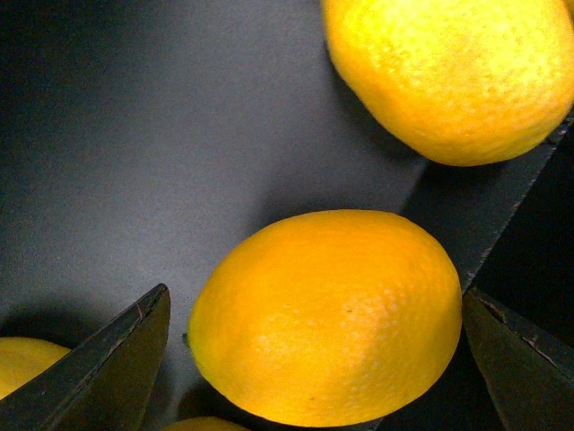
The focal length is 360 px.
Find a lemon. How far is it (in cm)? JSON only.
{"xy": [328, 315], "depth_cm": 8.7}
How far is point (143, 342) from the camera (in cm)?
8.2
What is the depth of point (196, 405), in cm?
15.7
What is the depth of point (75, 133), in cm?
14.4
